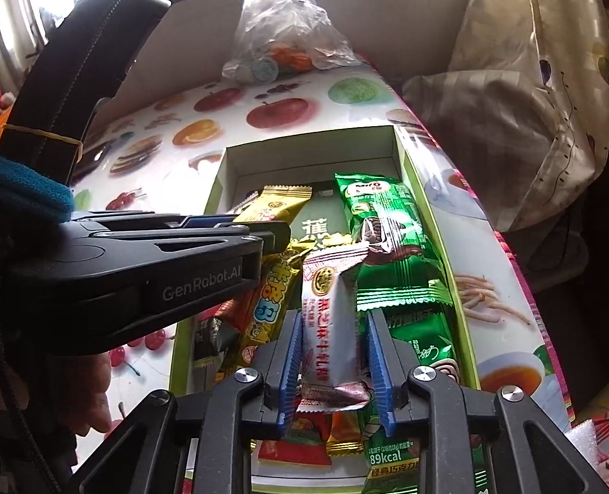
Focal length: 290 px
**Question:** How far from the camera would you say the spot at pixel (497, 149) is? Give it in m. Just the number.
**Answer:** 0.409

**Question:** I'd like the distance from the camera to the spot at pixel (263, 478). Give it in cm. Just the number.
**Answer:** 11.9

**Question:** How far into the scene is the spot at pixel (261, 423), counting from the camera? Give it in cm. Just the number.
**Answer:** 6.5

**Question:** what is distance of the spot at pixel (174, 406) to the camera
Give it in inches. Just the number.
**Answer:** 2.7

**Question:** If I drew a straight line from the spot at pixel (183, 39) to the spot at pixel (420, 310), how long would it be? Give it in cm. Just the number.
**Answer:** 63.1

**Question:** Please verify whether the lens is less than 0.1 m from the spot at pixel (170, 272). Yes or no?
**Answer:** Yes

